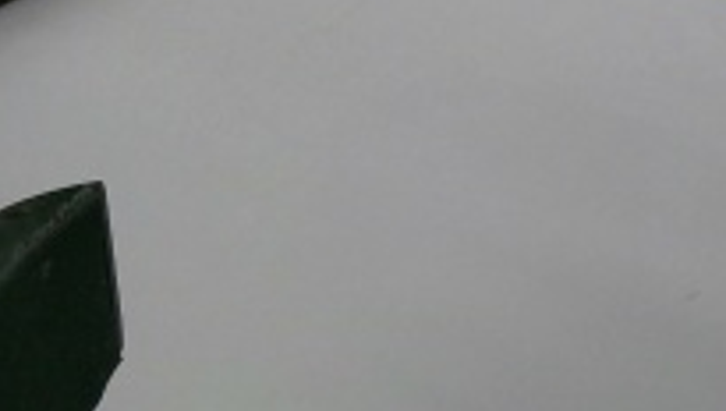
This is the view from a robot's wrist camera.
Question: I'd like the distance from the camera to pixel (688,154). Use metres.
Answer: 0.302 metres

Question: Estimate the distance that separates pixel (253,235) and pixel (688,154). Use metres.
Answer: 0.176 metres

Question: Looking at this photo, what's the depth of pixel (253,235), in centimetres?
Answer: 30.1 centimetres

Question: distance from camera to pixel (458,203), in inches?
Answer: 11.8 inches

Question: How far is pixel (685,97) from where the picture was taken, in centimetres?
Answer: 32.9 centimetres

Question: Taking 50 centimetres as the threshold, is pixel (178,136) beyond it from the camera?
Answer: no

